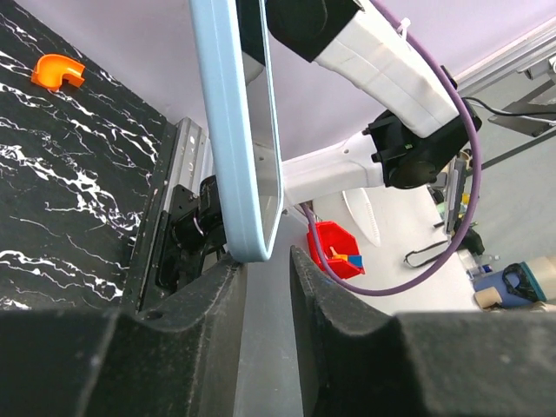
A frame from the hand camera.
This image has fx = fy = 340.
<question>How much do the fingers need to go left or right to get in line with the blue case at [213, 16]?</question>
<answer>left by 1.3 cm</answer>
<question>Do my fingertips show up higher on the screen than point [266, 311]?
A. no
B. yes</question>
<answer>B</answer>
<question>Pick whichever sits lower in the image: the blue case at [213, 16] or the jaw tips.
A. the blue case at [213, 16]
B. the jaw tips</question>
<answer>B</answer>
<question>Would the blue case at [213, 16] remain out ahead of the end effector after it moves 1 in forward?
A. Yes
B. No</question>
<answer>B</answer>
